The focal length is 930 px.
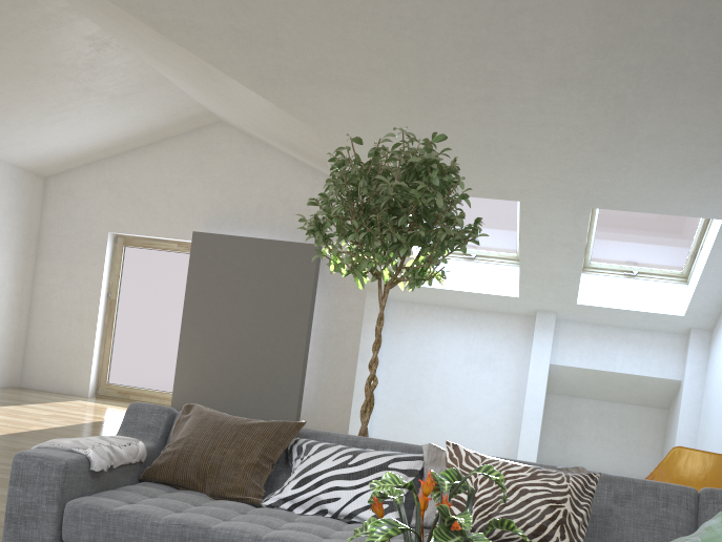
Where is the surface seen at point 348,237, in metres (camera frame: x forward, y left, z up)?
(3.97, 0.05, 0.14)

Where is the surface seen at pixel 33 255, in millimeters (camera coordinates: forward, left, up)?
(12241, 4279, 191)

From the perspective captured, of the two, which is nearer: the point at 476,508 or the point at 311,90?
the point at 476,508

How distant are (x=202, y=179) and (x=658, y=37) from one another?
7011mm

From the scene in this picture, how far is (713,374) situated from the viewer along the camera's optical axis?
908 centimetres

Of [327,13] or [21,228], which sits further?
[21,228]

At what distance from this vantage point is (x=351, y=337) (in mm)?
11306

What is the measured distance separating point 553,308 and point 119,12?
203 inches

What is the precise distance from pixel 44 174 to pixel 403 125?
6.54m

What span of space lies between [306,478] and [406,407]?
6.93 m

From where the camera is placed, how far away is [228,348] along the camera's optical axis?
11.3m

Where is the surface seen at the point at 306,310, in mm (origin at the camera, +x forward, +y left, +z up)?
(11135, 652, -474)

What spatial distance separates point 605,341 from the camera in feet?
32.4

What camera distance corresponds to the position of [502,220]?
918cm

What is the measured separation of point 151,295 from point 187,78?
3825mm

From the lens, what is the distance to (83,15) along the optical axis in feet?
28.2

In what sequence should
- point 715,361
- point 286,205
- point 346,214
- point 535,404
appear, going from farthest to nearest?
point 286,205 > point 535,404 > point 715,361 > point 346,214

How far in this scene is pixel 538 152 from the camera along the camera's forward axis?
7.44 meters

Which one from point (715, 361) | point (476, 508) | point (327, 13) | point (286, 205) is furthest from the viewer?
point (286, 205)

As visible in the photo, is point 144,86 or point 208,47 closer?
point 208,47

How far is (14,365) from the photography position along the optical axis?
1199 centimetres

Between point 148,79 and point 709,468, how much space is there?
7266mm

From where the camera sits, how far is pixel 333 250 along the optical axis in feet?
13.3
